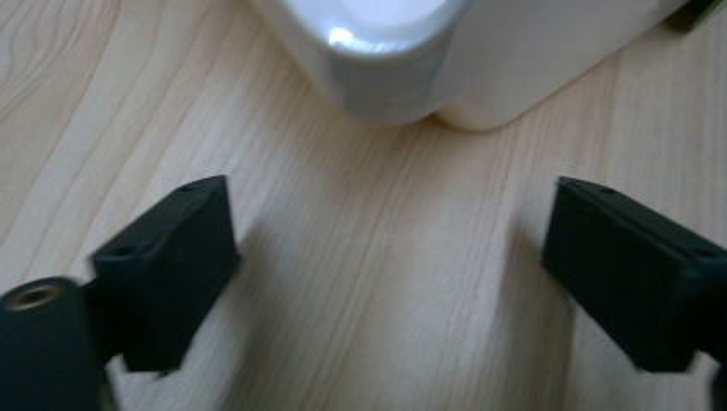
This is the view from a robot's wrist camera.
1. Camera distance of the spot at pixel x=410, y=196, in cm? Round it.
I'd estimate 11 cm.
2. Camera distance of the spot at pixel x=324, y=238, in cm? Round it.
I'd estimate 10 cm.
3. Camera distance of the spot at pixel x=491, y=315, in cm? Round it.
I'd estimate 9 cm.
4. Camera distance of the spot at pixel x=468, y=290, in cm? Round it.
I'd estimate 10 cm.
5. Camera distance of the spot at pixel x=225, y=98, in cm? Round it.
I'd estimate 12 cm.
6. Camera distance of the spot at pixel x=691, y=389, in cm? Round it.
I'd estimate 8 cm.
